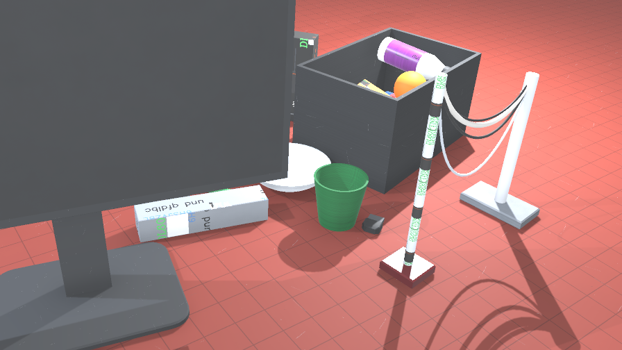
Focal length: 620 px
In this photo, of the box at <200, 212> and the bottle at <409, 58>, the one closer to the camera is the box.
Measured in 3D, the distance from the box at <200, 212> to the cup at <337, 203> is 20 cm.
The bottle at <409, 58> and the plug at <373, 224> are 37 cm apart.
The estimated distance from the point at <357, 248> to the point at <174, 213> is 27 cm.
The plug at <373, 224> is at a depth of 94 cm.
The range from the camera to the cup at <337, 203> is 90 cm.
